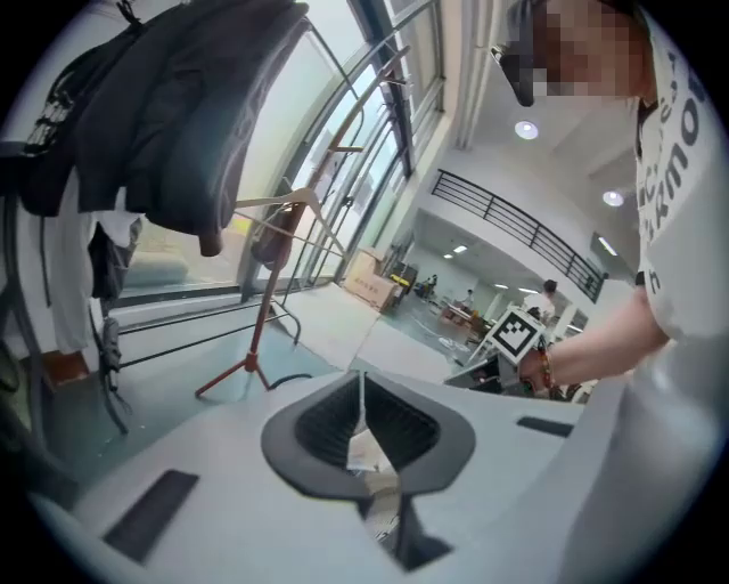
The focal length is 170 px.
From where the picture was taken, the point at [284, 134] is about 83 cm away.
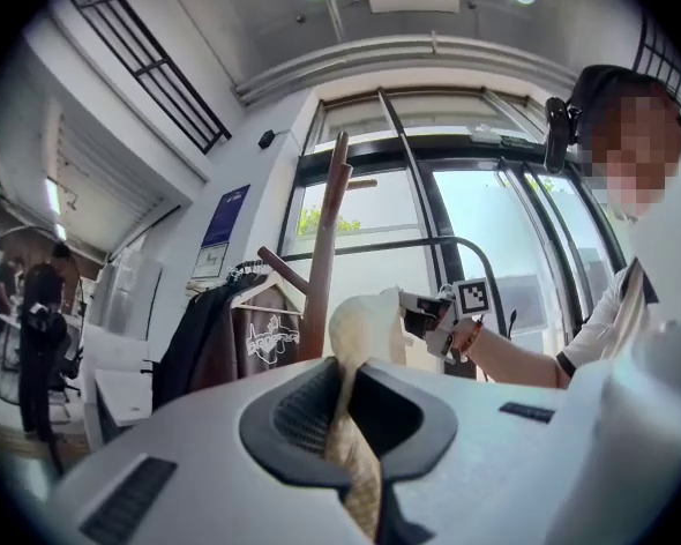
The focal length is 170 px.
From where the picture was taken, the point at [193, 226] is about 114 cm away.
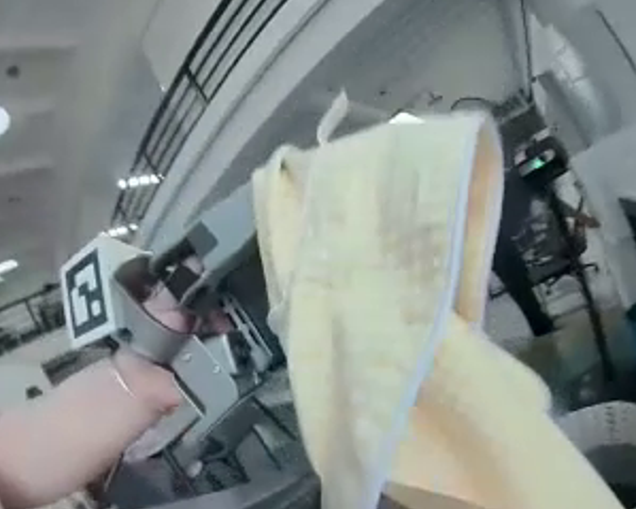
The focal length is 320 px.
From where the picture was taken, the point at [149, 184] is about 402 cm away.
